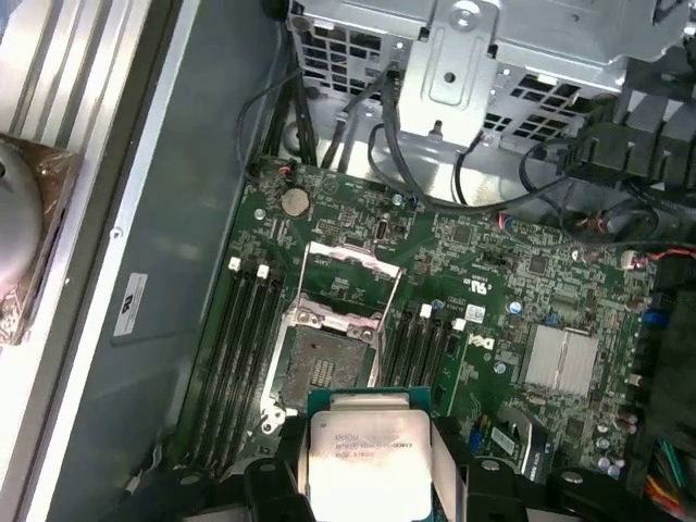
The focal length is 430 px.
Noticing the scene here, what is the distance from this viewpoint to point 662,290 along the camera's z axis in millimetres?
298

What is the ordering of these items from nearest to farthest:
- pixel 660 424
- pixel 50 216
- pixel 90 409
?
pixel 90 409 < pixel 660 424 < pixel 50 216

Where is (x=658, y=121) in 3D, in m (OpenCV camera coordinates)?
(0.176, -0.081, 0.240)

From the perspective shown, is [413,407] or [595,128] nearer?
[413,407]

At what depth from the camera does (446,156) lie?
1.083 ft

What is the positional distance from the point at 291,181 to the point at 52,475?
0.731 feet

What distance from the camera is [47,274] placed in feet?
1.112

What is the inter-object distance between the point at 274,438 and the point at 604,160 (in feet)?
0.899

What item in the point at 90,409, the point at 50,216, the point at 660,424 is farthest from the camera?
the point at 50,216

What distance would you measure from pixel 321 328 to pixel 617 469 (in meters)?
0.226

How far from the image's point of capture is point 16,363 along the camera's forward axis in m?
0.337

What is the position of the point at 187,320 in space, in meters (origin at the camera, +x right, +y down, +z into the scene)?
(-0.102, 0.035, 0.279)

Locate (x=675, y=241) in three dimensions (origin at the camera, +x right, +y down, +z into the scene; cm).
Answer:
(23.2, -1.7, 29.9)

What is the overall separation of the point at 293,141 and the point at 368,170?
0.205 feet

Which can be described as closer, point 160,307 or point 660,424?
point 160,307

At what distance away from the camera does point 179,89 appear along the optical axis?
0.591ft

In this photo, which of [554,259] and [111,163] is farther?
[554,259]

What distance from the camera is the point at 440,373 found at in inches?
11.54

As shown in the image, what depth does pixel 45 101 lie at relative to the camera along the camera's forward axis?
351mm

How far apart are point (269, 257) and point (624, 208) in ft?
0.821

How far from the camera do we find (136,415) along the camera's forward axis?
0.805 feet

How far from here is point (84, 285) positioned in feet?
0.536

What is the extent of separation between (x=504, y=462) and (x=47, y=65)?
43.4cm
